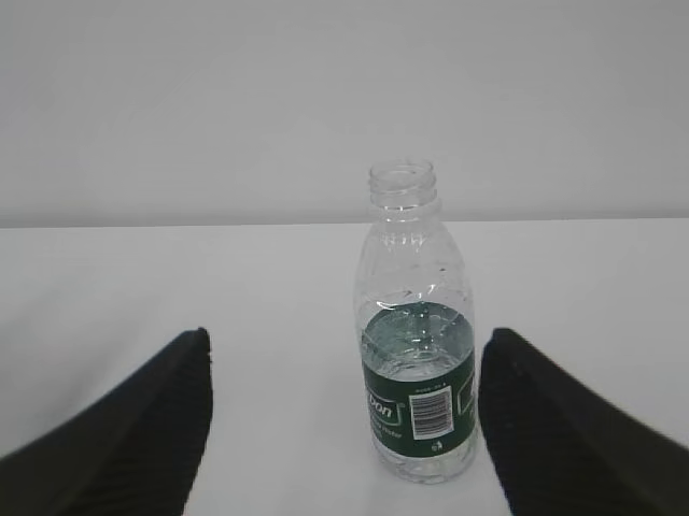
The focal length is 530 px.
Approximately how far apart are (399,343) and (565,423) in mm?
165

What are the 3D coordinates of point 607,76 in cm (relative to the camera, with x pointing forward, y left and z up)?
(45.9, -22.5, 13.9)

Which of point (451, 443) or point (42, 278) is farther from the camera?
point (42, 278)

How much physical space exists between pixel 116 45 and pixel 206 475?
422mm

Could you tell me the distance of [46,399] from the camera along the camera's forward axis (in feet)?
1.271

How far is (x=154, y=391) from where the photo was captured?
0.090m

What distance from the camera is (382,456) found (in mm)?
288

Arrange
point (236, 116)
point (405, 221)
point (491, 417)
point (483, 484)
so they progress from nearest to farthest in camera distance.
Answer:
point (491, 417) → point (405, 221) → point (483, 484) → point (236, 116)

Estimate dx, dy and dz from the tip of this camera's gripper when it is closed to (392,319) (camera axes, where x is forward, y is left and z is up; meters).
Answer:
(0.122, -0.022, -0.012)

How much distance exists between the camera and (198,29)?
0.503 meters

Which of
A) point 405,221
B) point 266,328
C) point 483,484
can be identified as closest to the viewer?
point 405,221

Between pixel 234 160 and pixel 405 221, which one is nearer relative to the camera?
pixel 405 221

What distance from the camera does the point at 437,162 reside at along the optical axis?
534 mm

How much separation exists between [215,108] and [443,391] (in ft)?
1.320

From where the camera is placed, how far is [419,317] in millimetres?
242

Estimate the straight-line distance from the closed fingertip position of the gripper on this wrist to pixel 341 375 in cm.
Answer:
25.5

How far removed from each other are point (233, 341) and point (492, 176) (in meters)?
0.298

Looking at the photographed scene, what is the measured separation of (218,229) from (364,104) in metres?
0.221

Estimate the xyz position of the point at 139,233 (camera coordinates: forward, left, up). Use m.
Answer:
(0.619, 0.242, 0.005)

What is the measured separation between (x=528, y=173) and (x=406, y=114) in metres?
0.134

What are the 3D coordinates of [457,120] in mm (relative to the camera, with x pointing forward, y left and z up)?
(507, -105, 113)

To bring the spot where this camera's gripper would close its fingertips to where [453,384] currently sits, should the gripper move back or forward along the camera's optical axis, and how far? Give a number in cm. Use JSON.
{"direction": "forward", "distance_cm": 13.2}

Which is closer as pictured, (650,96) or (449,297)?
(449,297)

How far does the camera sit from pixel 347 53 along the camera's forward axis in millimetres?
491

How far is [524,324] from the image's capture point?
390 mm

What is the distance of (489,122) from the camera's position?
1.646 feet

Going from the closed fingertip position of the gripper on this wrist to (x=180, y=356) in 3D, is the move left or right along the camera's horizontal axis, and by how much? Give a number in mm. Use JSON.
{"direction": "left", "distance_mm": 31}
